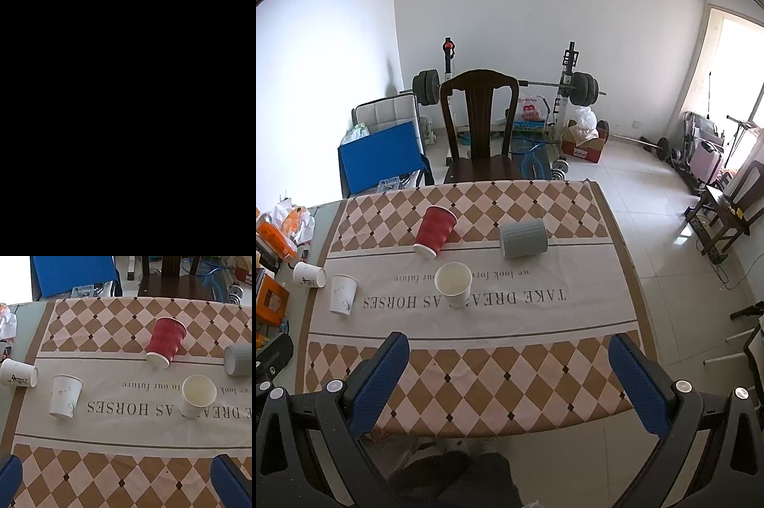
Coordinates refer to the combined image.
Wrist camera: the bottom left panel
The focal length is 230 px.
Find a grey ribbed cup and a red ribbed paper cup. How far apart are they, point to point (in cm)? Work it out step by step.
Grey ribbed cup: pixel (245, 358), depth ~ 49.4 cm
Red ribbed paper cup: pixel (165, 346), depth ~ 54.0 cm
Difference across the image ~ 19.9 cm
Depth difference = 54.0 - 49.4 = 4.6 cm
Distance = sqrt(difference across the image**2 + depth difference**2) = sqrt(19.9**2 + 4.6**2) = 20.4 cm
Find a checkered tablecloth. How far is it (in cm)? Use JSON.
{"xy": [150, 483], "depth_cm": 45.4}
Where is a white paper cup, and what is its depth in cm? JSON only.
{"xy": [197, 394], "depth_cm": 46.2}
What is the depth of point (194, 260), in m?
1.202
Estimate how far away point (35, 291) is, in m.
1.174
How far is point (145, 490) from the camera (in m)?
0.448
